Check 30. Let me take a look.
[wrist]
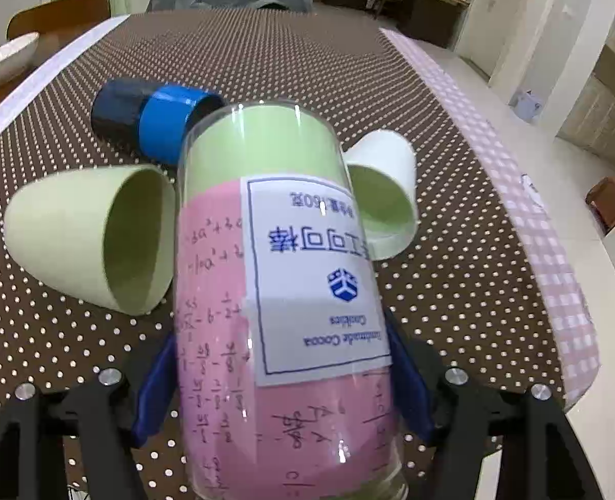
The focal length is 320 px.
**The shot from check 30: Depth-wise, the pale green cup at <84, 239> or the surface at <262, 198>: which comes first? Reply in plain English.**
That would be the surface at <262, 198>.

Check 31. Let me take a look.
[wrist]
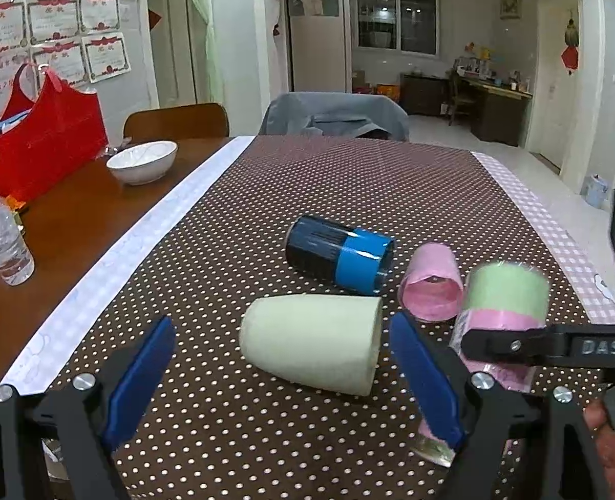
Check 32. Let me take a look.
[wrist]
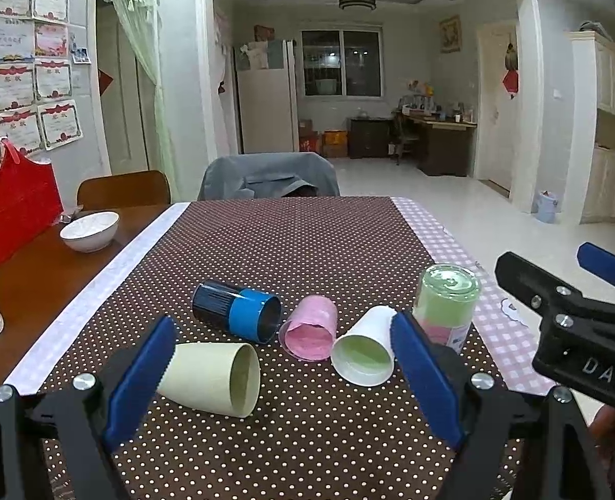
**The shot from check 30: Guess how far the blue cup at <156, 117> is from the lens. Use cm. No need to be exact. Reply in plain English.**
Looks like 19cm.

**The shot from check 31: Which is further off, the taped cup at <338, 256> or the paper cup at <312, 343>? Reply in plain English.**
My answer is the taped cup.

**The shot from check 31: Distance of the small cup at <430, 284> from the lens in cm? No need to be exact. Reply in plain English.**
Looks like 31cm.

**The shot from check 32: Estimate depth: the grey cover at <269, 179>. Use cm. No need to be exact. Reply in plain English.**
It's roughly 114cm from the lens.

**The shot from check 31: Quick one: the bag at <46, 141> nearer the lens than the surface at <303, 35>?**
Yes.

